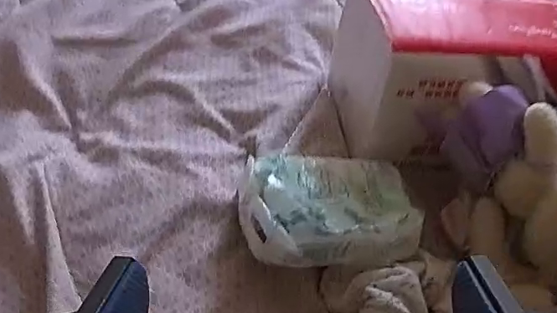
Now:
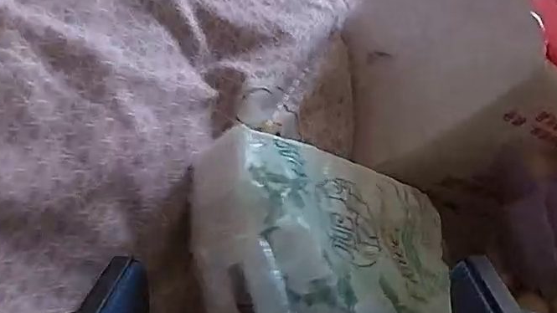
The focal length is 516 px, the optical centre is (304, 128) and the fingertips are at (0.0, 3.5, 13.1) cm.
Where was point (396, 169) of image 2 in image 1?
[370, 154]
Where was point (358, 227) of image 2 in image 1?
[330, 187]
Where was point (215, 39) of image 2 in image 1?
[238, 124]
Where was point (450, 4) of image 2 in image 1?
[355, 47]
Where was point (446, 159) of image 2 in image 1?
[398, 136]
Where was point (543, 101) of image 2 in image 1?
[414, 75]
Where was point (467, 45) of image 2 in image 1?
[365, 65]
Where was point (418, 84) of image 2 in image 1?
[358, 100]
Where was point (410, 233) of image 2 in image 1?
[375, 185]
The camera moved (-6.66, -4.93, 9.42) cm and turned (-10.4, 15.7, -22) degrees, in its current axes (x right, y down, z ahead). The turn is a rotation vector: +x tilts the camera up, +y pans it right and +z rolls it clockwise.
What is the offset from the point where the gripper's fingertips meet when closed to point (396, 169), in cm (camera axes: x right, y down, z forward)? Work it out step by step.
In image 1: (370, 154)
Lens distortion: small
Without the rotation = (370, 154) rotated by (10.4, -15.7, 22) degrees = (234, 57)
Parallax in x = 234 - 396 = -162 px
Pixels from centre = 234 - 304 = -70 px
Depth = (focal length × move right - pixels from centre × move ahead) / parallax = (516 × (-6.66) - (-70) × 9.42) / (-162) = (-3436.56 - (-659.4)) / (-162) = -2777.16 / (-162) = 17.1 cm
Right of the camera = (x - centre x) × depth / focal length = (396 - 304) × 17.1 / 516 = 3.0 cm
Down from the camera = (y - centre y) × depth / focal length = (169 - 128) × 17.1 / 516 = 1.4 cm
From the fingertips = (right, down, depth) - fingertips = (3.0, 1.4, 17.1) - (0.0, 3.5, 13.1) = (3.0, -2.1, 4.0) cm
Would the fingertips close on that exact spot? no
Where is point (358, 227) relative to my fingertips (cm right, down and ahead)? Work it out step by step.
In image 1: (330, 187)
Lens distortion: small
Without the rotation = (330, 187) rotated by (10.4, -15.7, 22) degrees = (183, 73)
Parallax in x = 183 - 358 = -175 px
Pixels from centre = 183 - 304 = -121 px
Depth = (focal length × move right - pixels from centre × move ahead) / parallax = (516 × (-6.66) - (-121) × 9.42) / (-175) = (-3436.56 - (-1139.82)) / (-175) = -2296.74 / (-175) = 13.1 cm
Right of the camera = (x - centre x) × depth / focal length = (358 - 304) × 13.1 / 516 = 1.4 cm
Down from the camera = (y - centre y) × depth / focal length = (227 - 128) × 13.1 / 516 = 2.5 cm
From the fingertips = (right, down, depth) - fingertips = (1.4, 2.5, 13.1) - (0.0, 3.5, 13.1) = (1.4, -1.0, 0.0) cm
Would the fingertips close on that exact spot? yes
